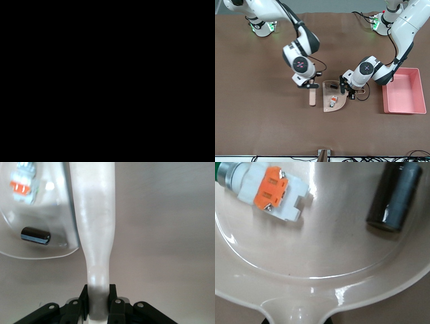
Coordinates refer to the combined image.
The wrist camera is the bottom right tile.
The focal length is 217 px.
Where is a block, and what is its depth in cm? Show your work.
Pixel: (394, 195)
Edge pixels: (377, 188), (413, 201)
Span in the image = √((413 − 377)² + (201 − 188)²) = 38 px
True span ≈ 3.1 cm
Distance = focal length × true span ÷ span in the image = 217 × 3.1 ÷ 38 = 17.7 cm
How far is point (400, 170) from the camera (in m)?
0.174
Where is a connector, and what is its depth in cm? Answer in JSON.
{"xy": [263, 191], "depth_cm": 18.1}
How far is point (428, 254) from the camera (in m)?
0.150
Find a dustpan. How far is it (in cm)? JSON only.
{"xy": [316, 240], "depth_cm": 20.0}
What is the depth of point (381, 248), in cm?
19.3
